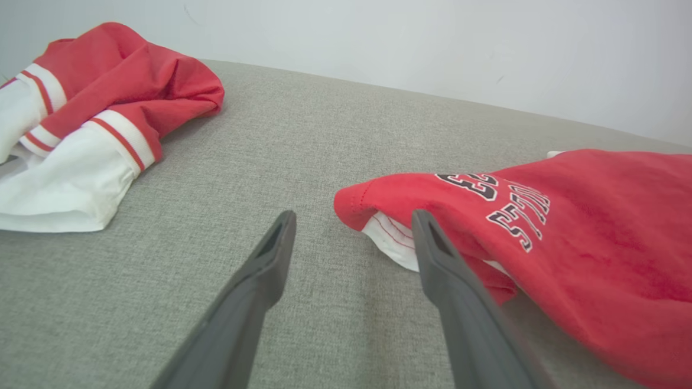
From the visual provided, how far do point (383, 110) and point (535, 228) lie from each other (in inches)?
8.32

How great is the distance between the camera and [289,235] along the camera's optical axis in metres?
0.098

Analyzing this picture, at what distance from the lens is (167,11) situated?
0.543 m

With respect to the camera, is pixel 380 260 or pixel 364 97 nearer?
pixel 380 260

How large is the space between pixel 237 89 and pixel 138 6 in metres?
0.422

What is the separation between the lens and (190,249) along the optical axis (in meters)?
0.161

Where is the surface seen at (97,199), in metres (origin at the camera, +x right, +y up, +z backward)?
(-0.145, -0.003, -0.165)

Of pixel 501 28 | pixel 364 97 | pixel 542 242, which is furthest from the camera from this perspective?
pixel 501 28

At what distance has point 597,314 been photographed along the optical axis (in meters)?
0.131

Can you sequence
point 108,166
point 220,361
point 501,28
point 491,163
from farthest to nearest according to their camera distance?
1. point 501,28
2. point 491,163
3. point 108,166
4. point 220,361

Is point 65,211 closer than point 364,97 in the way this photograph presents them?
Yes

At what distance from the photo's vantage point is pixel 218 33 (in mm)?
561

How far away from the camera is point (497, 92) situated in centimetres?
58.3

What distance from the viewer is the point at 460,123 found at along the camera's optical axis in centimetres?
32.2

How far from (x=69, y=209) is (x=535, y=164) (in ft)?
0.932

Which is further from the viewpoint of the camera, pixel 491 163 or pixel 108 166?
pixel 491 163

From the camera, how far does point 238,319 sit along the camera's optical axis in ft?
0.219

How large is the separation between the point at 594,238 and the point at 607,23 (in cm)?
57.0

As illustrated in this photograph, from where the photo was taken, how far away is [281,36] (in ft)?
1.829

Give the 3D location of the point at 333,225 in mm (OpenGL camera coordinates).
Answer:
(-8, -20, -183)

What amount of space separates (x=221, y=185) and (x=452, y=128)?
234 millimetres

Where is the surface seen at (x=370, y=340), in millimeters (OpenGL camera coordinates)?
(12, -73, -137)

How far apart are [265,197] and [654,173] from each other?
0.259 meters
